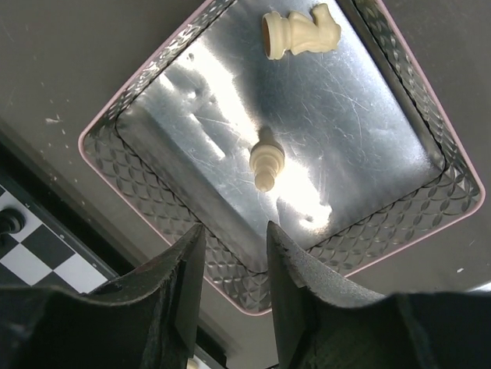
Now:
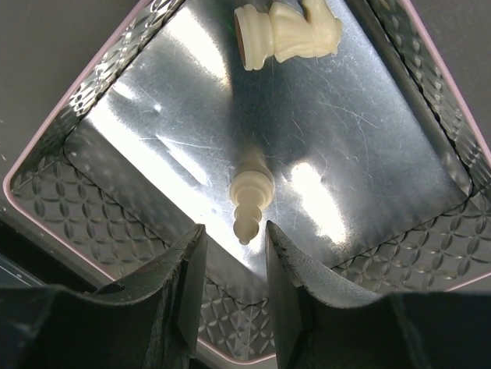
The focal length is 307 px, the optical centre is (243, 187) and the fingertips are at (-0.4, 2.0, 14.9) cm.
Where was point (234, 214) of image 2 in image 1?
[254, 175]
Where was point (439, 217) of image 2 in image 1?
[419, 189]
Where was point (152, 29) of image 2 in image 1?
[199, 29]
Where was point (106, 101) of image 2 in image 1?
[156, 84]
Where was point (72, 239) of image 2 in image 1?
[122, 191]
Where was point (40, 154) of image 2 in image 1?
[102, 123]
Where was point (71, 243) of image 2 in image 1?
[121, 194]
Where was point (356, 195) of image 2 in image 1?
[351, 168]
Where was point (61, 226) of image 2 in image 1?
[114, 180]
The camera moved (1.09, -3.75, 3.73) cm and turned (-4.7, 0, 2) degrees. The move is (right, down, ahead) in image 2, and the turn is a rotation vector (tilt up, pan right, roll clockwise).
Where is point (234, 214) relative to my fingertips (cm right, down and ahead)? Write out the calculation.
Same point in image 1: (254, 175)
Lens distortion: small
Without the rotation = (254, 175) rotated by (4.7, 0, -2) degrees = (253, 149)
Shift in y = 149 − 214 = -65 px
Pixels from centre = 149 − 187 = -38 px
Depth = (focal length × move down − pixels from centre × move ahead) / shift = (307 × (-3.75) − (-38) × 3.73) / (-65) = (-1151.25 − (-141.74)) / (-65) = -1009.51 / (-65) = 15.5 cm
Right of the camera = (x − centre x) × depth / focal length = (234 − 243) × 15.5 / 307 = -0.5 cm
Down from the camera = (y − centre y) × depth / focal length = (214 − 187) × 15.5 / 307 = 1.4 cm
From the fingertips = (right, down, depth) − fingertips = (-0.5, 1.4, 15.5) − (-0.4, 2.0, 14.9) = (-0.1, -0.6, 0.6) cm
If I closed now, would that point be between the fingertips? maybe
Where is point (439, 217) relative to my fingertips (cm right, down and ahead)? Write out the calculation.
Same point in image 1: (419, 189)
Lens distortion: small
Without the rotation = (419, 189) rotated by (4.7, 0, -2) degrees = (419, 158)
Shift in y = 158 − 217 = -59 px
Pixels from centre = 158 − 187 = -29 px
Depth = (focal length × move down − pixels from centre × move ahead) / shift = (307 × (-3.75) − (-29) × 3.73) / (-59) = (-1151.25 − (-108.17)) / (-59) = -1043.08 / (-59) = 17.7 cm
Right of the camera ≈ 11.5 cm
Down from the camera ≈ 1.7 cm
From the fingertips = (right, down, depth) − fingertips = (11.5, 1.7, 17.7) − (-0.4, 2.0, 14.9) = (11.9, -0.3, 2.8) cm
If I closed now, would that point be between the fingertips? no
